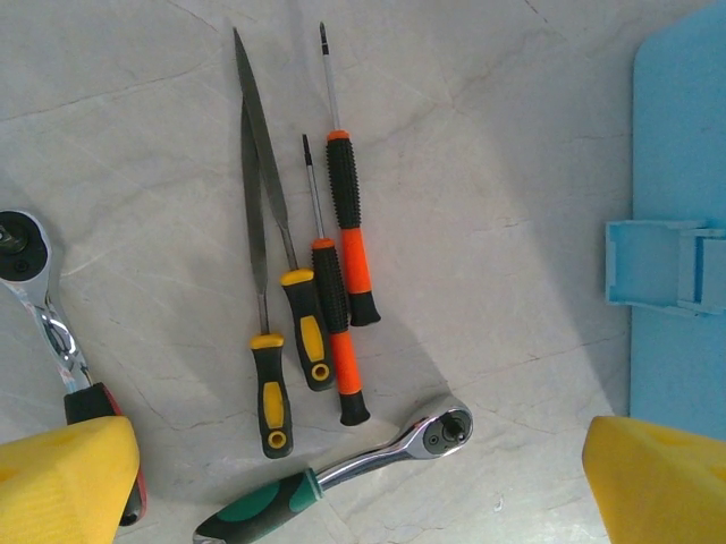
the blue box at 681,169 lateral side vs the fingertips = right
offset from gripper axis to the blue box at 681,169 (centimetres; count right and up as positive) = 16.4, 2.2
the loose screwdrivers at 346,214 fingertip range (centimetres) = 13.8
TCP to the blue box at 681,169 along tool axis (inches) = 6.1
